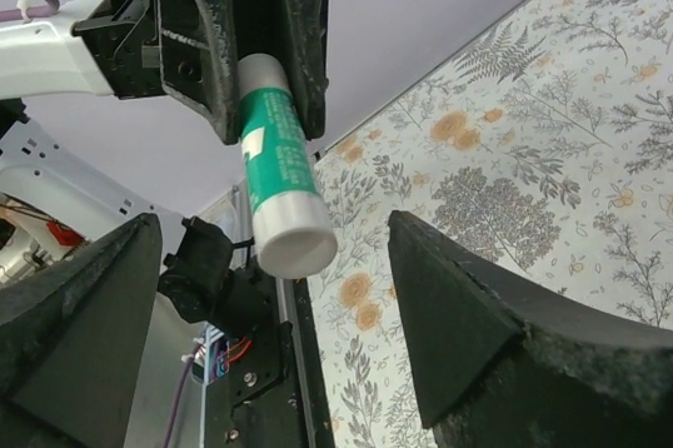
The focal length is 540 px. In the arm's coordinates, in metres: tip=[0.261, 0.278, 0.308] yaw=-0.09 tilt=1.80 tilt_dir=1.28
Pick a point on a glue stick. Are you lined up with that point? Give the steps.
Glue stick: pixel (295, 243)
Going straight down, the gripper lands at: (273, 221)
Error right in the image ≈ 0.011 m
Error up in the image ≈ -0.020 m
Image right, in the arm's axes = (cos(yaw), sin(yaw)) = (cos(-0.09), sin(-0.09)) = (0.996, -0.090)
Image up, in the arm's axes = (-sin(yaw), cos(yaw)) = (0.090, 0.996)
Move = error right × image right + error up × image up = 0.011 × (0.996, -0.090) + (-0.020) × (0.090, 0.996) = (0.009, -0.021) m
Goal = tip + move = (0.261, 0.278) + (0.009, -0.021) = (0.270, 0.257) m
Length of the move = √(0.009² + (-0.021)²) = 0.023 m
Lined up (within 0.02 m)? 0.023 ≥ 0.02, so no
